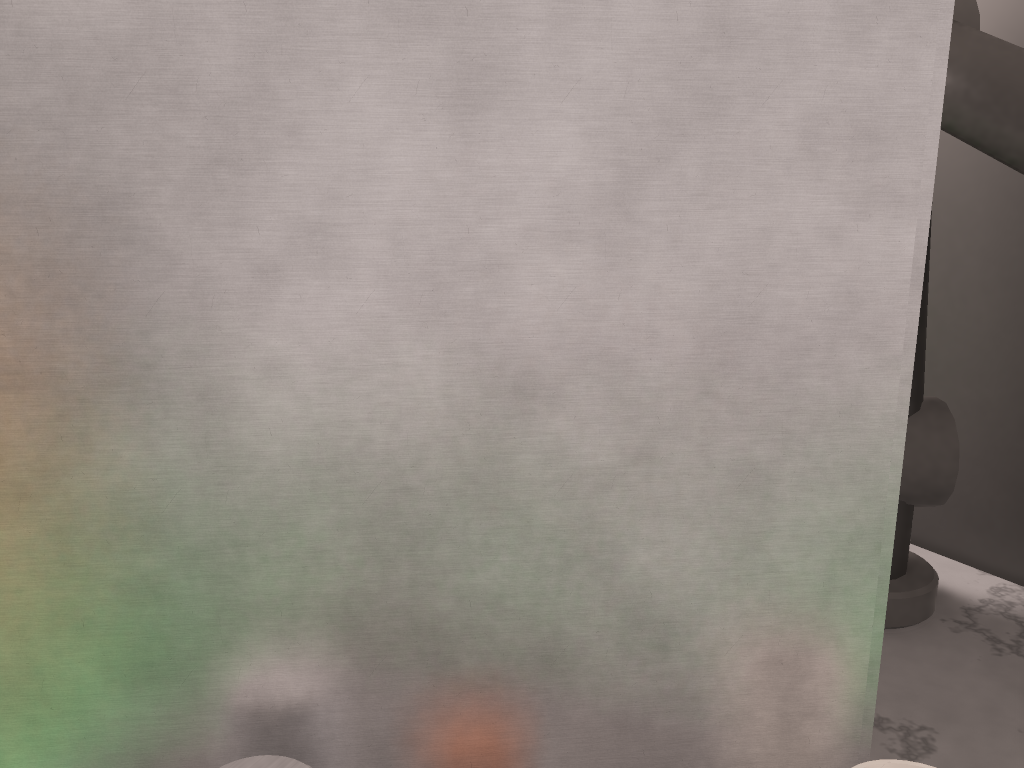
Between the point at (629, 147) and the point at (928, 555), the one more in the foreground is the point at (629, 147).
The picture puts the point at (46, 256) at a depth of 420mm.
Of the point at (886, 427) and the point at (894, 569), the one farther from the camera is the point at (894, 569).
A string stretched from the point at (46, 256) to the point at (886, 427) would measure 409mm.
The point at (466, 266) is at a depth of 443mm.
Between the point at (928, 555) and the point at (629, 147), the distance is 727mm.
Seen from the camera, the point at (210, 356) lies at a depth of 439mm.
